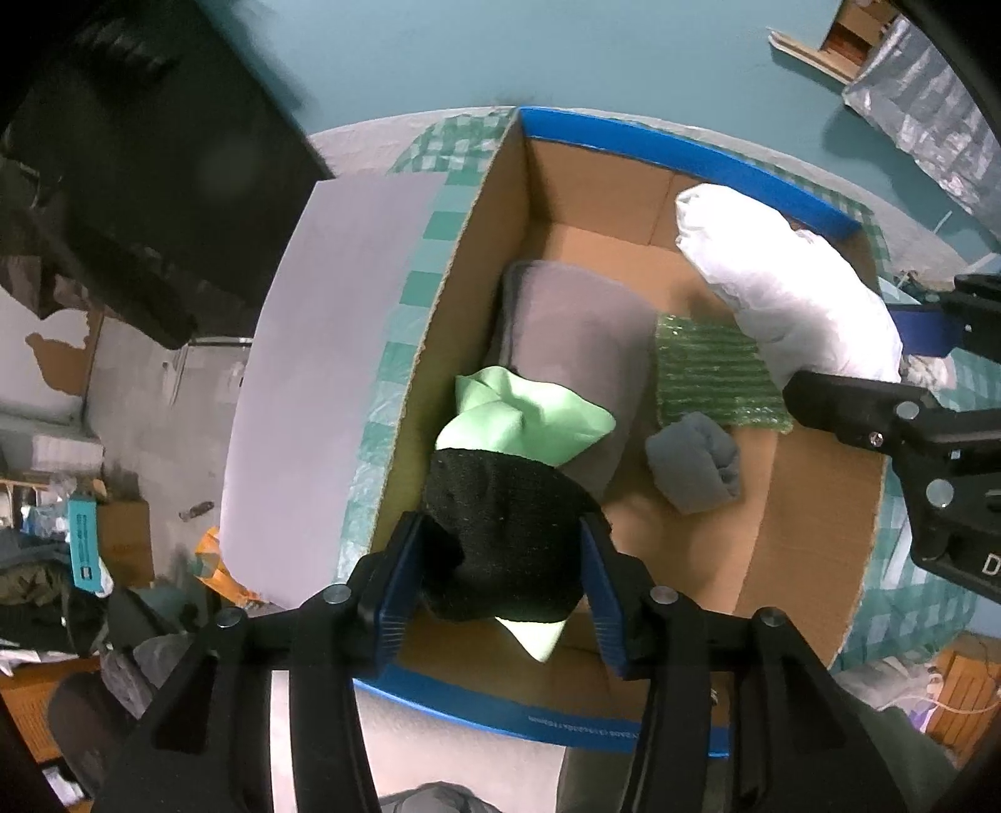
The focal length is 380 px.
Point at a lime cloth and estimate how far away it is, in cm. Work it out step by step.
Position in the image: (540, 421)
Opposite edges: (456, 405), (612, 430)
Apparent size = √((612 - 456)² + (430 - 405)²) = 158 px
Real size ≈ 7.9 cm
Depth = focal length · real size / apparent size = 380 · 7.9 / 158 = 19.0 cm
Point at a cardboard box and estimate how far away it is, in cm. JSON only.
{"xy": [582, 190], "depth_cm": 22.3}
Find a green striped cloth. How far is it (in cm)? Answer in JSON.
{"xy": [711, 371], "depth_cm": 22.6}
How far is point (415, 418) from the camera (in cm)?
15.7
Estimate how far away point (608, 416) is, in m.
0.19
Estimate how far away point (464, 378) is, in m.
0.20
